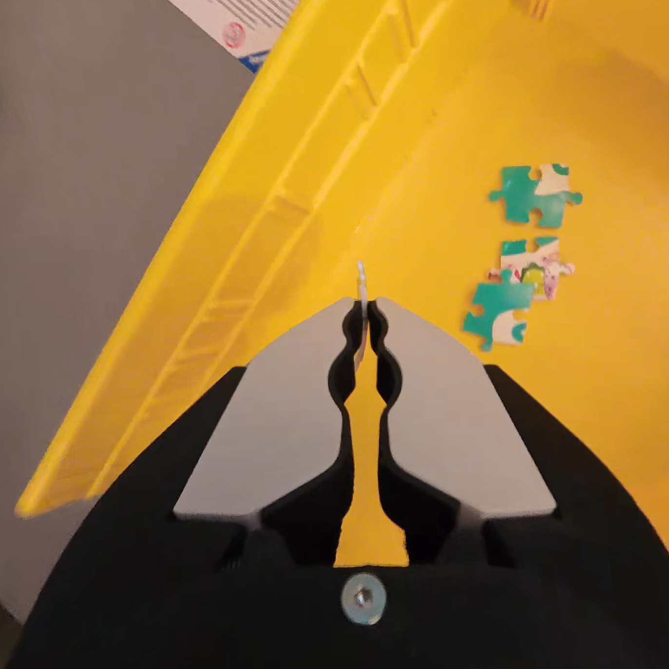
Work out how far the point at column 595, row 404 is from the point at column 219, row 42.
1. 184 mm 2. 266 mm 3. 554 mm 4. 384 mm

2

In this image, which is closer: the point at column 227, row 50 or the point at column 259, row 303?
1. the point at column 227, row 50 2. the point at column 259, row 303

2

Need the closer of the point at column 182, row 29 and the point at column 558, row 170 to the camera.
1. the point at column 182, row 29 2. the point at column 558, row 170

2

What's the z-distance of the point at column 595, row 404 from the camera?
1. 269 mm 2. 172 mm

2

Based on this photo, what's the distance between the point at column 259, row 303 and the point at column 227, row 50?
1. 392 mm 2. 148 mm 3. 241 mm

2

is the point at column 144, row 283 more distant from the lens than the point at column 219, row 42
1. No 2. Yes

1

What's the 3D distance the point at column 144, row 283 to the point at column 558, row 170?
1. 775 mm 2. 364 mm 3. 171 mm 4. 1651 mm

3

